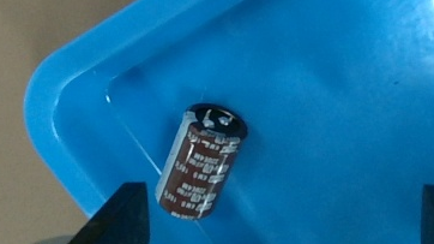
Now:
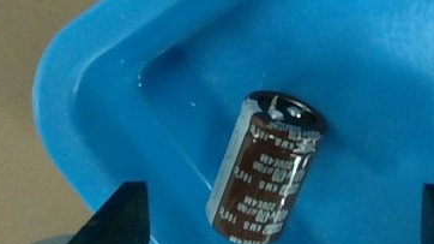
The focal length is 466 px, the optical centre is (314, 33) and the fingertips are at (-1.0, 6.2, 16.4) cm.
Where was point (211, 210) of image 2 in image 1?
[158, 192]
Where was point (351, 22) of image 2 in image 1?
[272, 53]
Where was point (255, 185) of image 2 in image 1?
[191, 175]
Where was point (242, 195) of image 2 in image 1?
[181, 182]
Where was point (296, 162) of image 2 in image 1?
[223, 158]
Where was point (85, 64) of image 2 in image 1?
[65, 82]
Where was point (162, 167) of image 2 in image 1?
[123, 157]
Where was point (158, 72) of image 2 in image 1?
[122, 85]
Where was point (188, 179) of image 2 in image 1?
[144, 167]
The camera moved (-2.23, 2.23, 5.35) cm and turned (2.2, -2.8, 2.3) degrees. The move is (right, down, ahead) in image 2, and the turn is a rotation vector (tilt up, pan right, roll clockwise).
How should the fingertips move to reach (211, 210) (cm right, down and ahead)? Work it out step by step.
Same point in image 1: (158, 192)
Lens distortion: small
Without the rotation = (158, 192) rotated by (-2.2, 2.8, -2.3) degrees = (188, 215)
Parallax in x = 188 - 211 = -23 px
Pixels from centre = 188 - 314 = -126 px
Depth = (focal length * move right - pixels from centre * move ahead) / parallax = (466 * (-2.23) - (-126) * 5.35) / (-23) = (-1039.18 - (-674.1)) / (-23) = -365.08 / (-23) = 15.9 cm
Right of the camera = (x - centre x) * depth / focal length = (211 - 314) * 15.9 / 466 = -3.5 cm
Down from the camera = (y - centre y) * depth / focal length = (210 - 33) * 15.9 / 466 = 6.0 cm
Offset = (right, down, depth) - fingertips = (-3.5, 6.0, 15.9) - (-1.0, 6.2, 16.4) = (-2.5, -0.2, -0.5) cm
Would closing now pinch that exact spot? maybe
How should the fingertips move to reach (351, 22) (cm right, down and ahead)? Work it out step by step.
Same point in image 1: (272, 53)
Lens distortion: small
Without the rotation = (272, 53) rotated by (-2.2, 2.8, -2.3) degrees = (296, 72)
Parallax in x = 296 - 351 = -55 px
Pixels from centre = 296 - 314 = -18 px
Depth = (focal length * move right - pixels from centre * move ahead) / parallax = (466 * (-2.23) - (-18) * 5.35) / (-55) = (-1039.18 - (-96.3)) / (-55) = -942.88 / (-55) = 17.1 cm
Right of the camera = (x - centre x) * depth / focal length = (351 - 314) * 17.1 / 466 = 1.4 cm
Down from the camera = (y - centre y) * depth / focal length = (22 - 33) * 17.1 / 466 = -0.4 cm
Offset = (right, down, depth) - fingertips = (1.4, -0.4, 17.1) - (-1.0, 6.2, 16.4) = (2.4, -6.6, 0.7) cm
Would closing now pinch that exact spot? no
